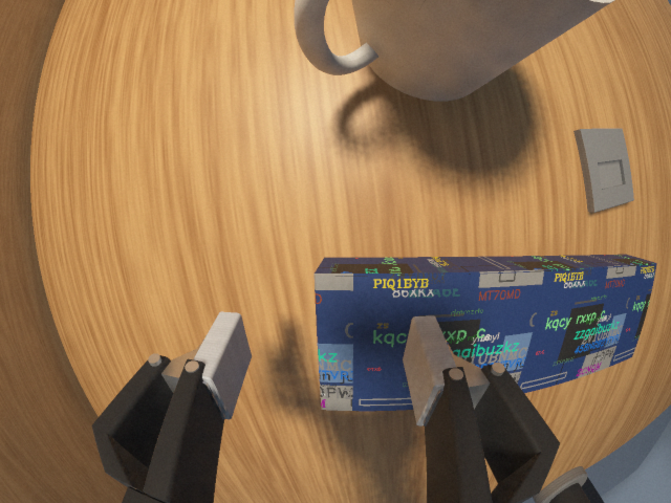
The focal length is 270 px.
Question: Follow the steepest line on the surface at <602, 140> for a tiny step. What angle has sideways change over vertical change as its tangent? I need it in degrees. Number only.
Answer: 90

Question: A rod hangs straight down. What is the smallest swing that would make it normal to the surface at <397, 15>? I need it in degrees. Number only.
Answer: 86

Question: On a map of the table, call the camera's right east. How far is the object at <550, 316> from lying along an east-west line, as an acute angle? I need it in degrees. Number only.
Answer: 1

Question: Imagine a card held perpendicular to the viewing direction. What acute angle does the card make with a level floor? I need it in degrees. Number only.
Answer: 11

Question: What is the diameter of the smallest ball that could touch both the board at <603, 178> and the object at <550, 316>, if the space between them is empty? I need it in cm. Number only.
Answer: 3

